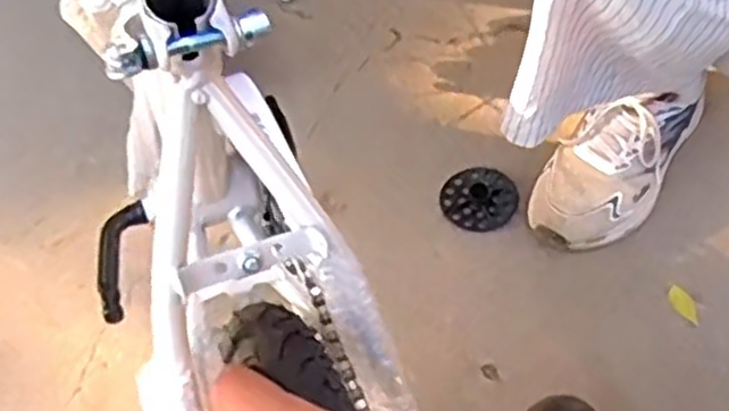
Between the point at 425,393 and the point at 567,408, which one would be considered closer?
the point at 567,408

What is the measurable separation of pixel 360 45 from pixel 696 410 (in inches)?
20.63

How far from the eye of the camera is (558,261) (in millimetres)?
756

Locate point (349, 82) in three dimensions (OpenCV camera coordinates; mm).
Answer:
(-15, -137, 917)

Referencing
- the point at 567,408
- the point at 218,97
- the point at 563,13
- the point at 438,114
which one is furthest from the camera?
the point at 438,114

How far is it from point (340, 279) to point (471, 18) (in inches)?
22.68

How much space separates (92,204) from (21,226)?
2.61 inches

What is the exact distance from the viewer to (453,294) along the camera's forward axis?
2.475ft

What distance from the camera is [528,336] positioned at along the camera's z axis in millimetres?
726

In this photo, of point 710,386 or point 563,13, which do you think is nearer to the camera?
point 563,13

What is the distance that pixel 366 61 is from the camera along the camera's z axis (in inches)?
36.25

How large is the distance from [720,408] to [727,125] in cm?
29.2

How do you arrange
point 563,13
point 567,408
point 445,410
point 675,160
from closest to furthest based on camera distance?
1. point 563,13
2. point 567,408
3. point 445,410
4. point 675,160

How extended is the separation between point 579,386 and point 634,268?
5.08 inches

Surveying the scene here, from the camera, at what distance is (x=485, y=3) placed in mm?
936

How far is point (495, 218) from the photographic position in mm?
789

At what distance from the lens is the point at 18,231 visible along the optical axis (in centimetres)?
81.7

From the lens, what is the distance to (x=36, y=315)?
0.773 metres

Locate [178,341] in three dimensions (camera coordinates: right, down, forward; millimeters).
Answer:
(-88, 65, 413)

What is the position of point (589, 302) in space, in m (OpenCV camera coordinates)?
(0.208, 0.090, 0.734)

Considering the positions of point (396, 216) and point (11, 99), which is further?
point (11, 99)

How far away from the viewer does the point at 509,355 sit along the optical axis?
71.9 cm

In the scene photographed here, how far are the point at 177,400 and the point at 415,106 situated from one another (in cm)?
52.2
